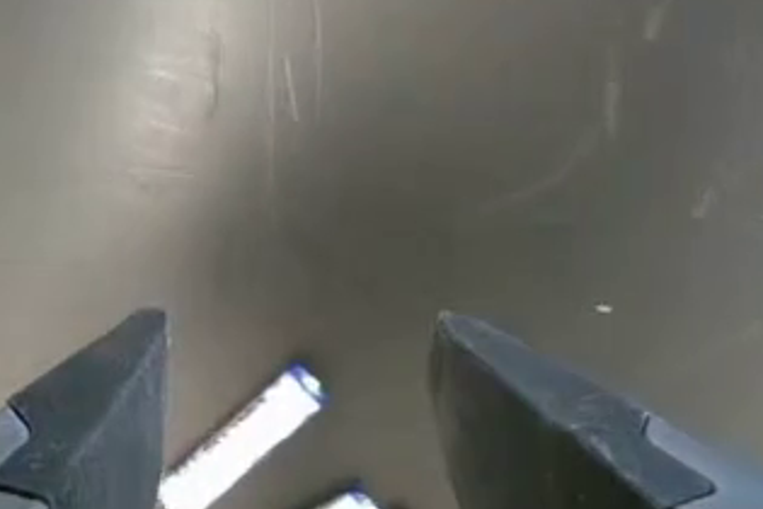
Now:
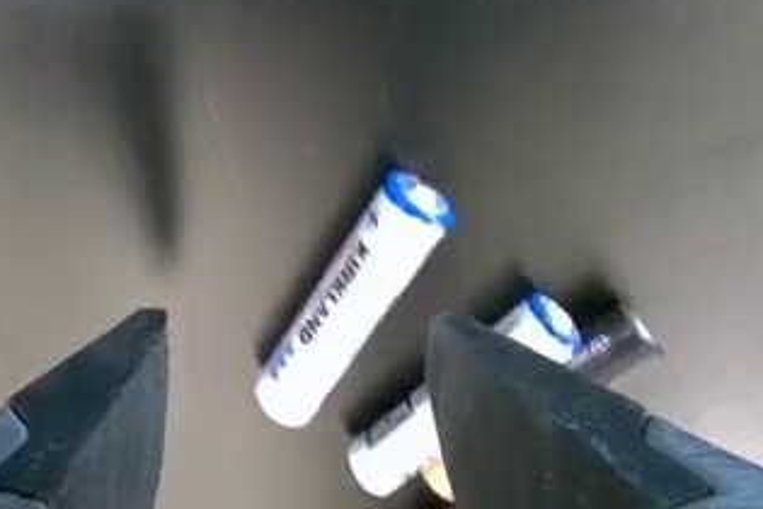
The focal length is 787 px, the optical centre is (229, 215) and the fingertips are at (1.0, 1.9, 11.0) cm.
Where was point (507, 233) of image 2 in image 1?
[356, 440]
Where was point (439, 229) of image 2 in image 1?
[316, 405]
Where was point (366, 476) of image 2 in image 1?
out of view
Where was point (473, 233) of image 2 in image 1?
[335, 423]
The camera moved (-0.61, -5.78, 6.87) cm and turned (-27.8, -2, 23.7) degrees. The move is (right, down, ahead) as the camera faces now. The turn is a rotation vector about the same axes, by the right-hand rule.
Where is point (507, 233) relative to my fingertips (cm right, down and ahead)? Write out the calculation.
Match in image 1: (356, 440)
Lens distortion: small
Without the rotation = (356, 440) rotated by (27.8, 2, -23.7) degrees = (385, -16)
Parallax in y = -16 − 233 = -249 px
Pixels from centre = -16 − 215 = -231 px
Depth = (focal length × move down − pixels from centre × move ahead) / parallax = (787 × (-5.78) − (-231) × 6.87) / (-249) = (-4548.86 − (-1586.97)) / (-249) = -2961.89 / (-249) = 11.9 cm
Right of the camera = (x − centre x) × depth / focal length = (507 − 229) × 11.9 / 787 = 4.2 cm
Down from the camera = (y − centre y) × depth / focal length = (233 − 215) × 11.9 / 787 = 0.3 cm
Offset = (right, down, depth) − fingertips = (4.2, 0.3, 11.9) − (1.0, 1.9, 11.0) = (3.2, -1.6, 0.9) cm
Between the fingers? maybe
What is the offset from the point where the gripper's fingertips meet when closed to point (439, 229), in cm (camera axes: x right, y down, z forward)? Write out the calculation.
Match in image 1: (316, 405)
Lens distortion: small
Without the rotation = (316, 405) rotated by (27.8, 2, -23.7) degrees = (335, -32)
Parallax in y = -32 − 229 = -261 px
Pixels from centre = -32 − 215 = -247 px
Depth = (focal length × move down − pixels from centre × move ahead) / parallax = (787 × (-5.78) − (-247) × 6.87) / (-261) = (-4548.86 − (-1696.89)) / (-261) = -2851.97 / (-261) = 10.9 cm
Right of the camera = (x − centre x) × depth / focal length = (439 − 229) × 10.9 / 787 = 2.9 cm
Down from the camera = (y − centre y) × depth / focal length = (229 − 215) × 10.9 / 787 = 0.2 cm
Offset = (right, down, depth) − fingertips = (2.9, 0.2, 10.9) − (1.0, 1.9, 11.0) = (1.9, -1.7, -0.1) cm
Between the fingers? maybe
